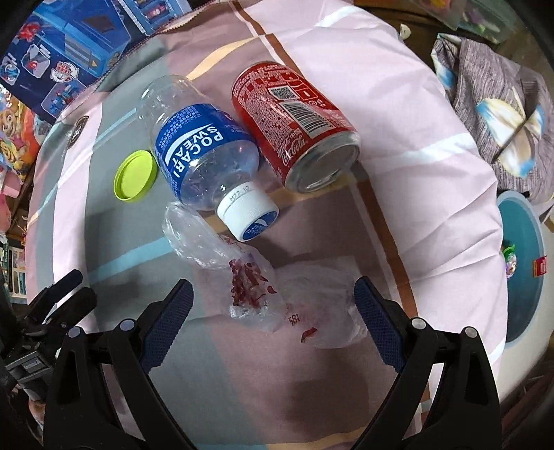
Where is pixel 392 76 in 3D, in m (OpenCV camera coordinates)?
(0.106, -0.131, 0.134)

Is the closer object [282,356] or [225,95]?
[282,356]

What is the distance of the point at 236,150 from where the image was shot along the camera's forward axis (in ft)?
0.376

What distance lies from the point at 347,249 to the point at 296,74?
0.127 m

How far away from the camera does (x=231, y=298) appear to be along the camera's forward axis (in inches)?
4.13

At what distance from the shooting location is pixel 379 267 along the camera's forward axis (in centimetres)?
12.8

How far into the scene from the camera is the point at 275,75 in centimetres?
11.9

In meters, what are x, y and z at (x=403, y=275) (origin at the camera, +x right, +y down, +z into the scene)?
(0.088, 0.036, 0.122)

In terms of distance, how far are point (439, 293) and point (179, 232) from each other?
0.190 metres

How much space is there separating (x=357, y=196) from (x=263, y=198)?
71mm

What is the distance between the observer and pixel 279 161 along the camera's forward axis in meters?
0.113

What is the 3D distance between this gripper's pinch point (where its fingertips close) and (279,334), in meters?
0.039

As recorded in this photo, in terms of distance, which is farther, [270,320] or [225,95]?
[225,95]

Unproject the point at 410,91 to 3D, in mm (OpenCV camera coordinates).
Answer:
(119, -115, 130)

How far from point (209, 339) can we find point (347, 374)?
10.4cm

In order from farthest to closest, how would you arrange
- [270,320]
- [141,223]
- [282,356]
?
1. [141,223]
2. [282,356]
3. [270,320]

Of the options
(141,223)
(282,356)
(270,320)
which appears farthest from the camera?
(141,223)

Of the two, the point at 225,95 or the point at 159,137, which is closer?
the point at 159,137

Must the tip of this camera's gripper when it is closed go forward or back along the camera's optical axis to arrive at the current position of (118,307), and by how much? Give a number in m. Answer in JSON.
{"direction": "forward", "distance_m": 0.028}

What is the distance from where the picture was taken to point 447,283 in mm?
111

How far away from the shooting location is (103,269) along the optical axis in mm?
170

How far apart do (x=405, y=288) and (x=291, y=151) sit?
0.116 m

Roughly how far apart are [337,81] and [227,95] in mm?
110

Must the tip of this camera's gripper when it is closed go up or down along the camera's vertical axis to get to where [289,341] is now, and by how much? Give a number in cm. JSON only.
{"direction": "down", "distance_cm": 4.4}

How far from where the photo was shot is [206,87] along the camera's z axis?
19.8cm

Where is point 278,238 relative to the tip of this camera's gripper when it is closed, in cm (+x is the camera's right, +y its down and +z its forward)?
(0.2, -2.6, 1.7)

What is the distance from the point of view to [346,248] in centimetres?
13.6
